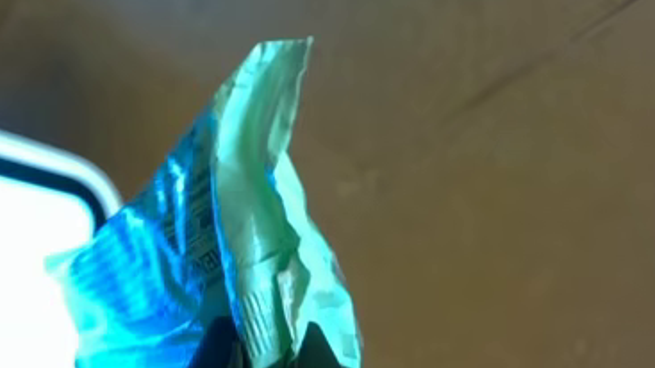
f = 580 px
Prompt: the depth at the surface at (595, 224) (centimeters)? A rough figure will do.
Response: ~26 cm

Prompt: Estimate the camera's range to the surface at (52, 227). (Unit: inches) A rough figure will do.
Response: ~6 in

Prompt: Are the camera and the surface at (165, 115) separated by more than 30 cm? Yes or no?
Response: no

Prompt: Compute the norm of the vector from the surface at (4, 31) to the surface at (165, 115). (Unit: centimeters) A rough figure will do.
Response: ~6 cm

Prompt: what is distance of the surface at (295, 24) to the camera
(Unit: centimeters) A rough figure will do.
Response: ~19 cm

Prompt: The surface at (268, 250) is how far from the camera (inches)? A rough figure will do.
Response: ~3 in

